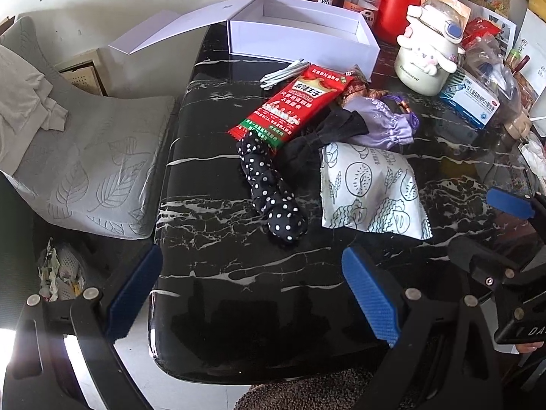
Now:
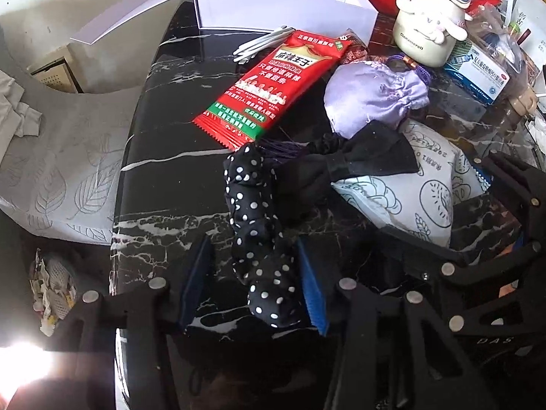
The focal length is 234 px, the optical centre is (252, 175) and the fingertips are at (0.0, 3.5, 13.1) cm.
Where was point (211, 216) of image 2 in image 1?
[241, 201]
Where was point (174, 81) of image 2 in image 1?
[211, 99]
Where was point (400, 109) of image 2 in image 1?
[388, 144]
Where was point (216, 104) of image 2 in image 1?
[247, 120]
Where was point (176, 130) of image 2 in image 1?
[214, 137]
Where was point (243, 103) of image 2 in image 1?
[268, 121]
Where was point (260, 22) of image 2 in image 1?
[281, 53]
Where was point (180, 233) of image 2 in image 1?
[217, 212]
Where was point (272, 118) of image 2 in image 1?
[289, 134]
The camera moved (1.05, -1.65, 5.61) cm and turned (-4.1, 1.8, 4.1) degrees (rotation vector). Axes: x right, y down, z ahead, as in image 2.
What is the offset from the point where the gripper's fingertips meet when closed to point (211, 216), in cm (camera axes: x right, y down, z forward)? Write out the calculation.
In image 1: (241, 201)
Lens distortion: small
Without the rotation = (241, 201) rotated by (4.1, -1.8, -4.1) degrees = (235, 185)
Shift in y = 185 - 216 = -31 px
Pixels from centre = 185 - 175 = 10 px
Depth = (focal length * move down - pixels from centre * move ahead) / shift = (234 * (-1.65) - 10 * 5.61) / (-31) = (-386.1 - 56.1) / (-31) = -442.2 / (-31) = 14.3 cm
Right of the camera = (x - centre x) * depth / focal length = (211 - 252) * 14.3 / 234 = -2.5 cm
Down from the camera = (y - centre y) * depth / focal length = (216 - 175) * 14.3 / 234 = 2.5 cm
From the fingertips = (right, down, depth) - fingertips = (-2.5, 2.5, 14.3) - (0.0, 3.5, 13.1) = (-2.5, -1.0, 1.2) cm
Between the fingers? maybe
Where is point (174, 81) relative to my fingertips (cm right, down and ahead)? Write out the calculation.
In image 1: (211, 99)
Lens distortion: too large to triangulate
Estimated depth: about 20.6 cm
Right of the camera: about -7.7 cm
Down from the camera: about -9.1 cm
From the fingertips = (right, down, depth) - fingertips = (-7.7, -9.1, 20.6) - (0.0, 3.5, 13.1) = (-7.7, -12.6, 7.5) cm
Between the fingers? no
